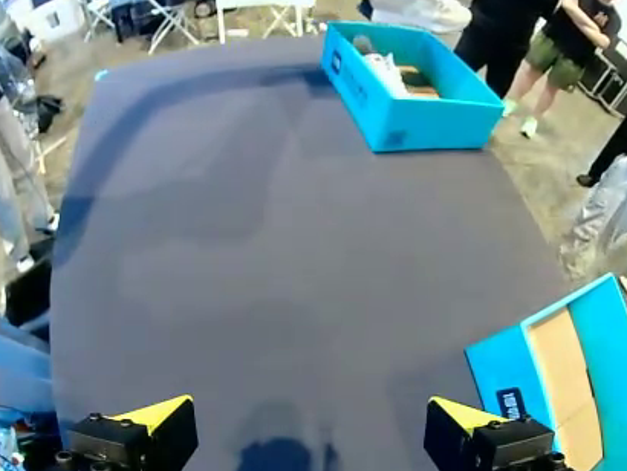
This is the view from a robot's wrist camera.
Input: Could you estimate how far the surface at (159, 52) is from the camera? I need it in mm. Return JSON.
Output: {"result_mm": 2322}
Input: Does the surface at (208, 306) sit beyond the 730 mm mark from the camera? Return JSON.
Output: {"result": false}
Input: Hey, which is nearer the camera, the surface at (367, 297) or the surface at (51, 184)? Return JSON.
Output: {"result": "surface at (367, 297)"}
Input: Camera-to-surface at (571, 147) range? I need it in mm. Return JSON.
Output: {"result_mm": 2319}
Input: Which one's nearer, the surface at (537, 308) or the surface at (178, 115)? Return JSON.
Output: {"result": "surface at (537, 308)"}
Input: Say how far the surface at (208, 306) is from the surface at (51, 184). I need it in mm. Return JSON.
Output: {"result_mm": 1862}
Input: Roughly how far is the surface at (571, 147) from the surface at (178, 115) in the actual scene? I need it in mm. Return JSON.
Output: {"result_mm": 3316}
